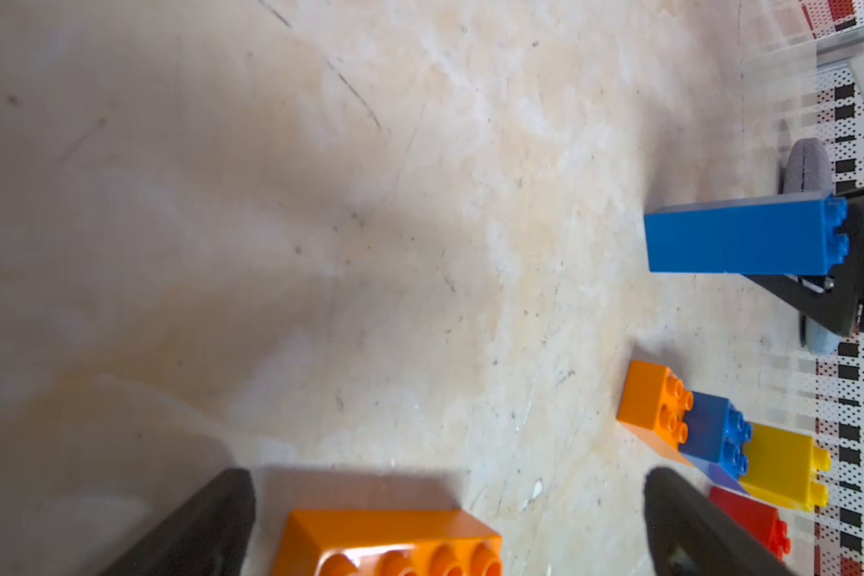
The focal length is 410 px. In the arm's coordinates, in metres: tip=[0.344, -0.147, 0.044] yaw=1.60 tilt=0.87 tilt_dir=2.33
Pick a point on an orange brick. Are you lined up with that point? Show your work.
Orange brick: pixel (390, 568)
Where the gripper would land, going straight down: (371, 448)
Offset right in the picture ≈ -0.007 m, ignoring height (the point only appears right of the landing spot because of the viewpoint)
Offset up in the picture ≈ -0.019 m
Picture right, in the arm's axes = (cos(yaw), sin(yaw)) = (cos(1.60), sin(1.60)) = (-0.029, 1.000)
Picture up, in the arm's axes = (-sin(yaw), cos(yaw)) = (-1.000, -0.029)
Move = offset right * picture right + offset up * picture up = -0.007 * (-0.029, 1.000) + (-0.019) * (-1.000, -0.029) = (0.019, -0.006) m
Goal = tip + move = (0.344, -0.147) + (0.019, -0.006) = (0.363, -0.153) m
Length of the move = sqrt(0.019^2 + (-0.006)^2) = 0.01992 m
Lined up (within 0.02 m)? 0.01992 < 0.02, so yes
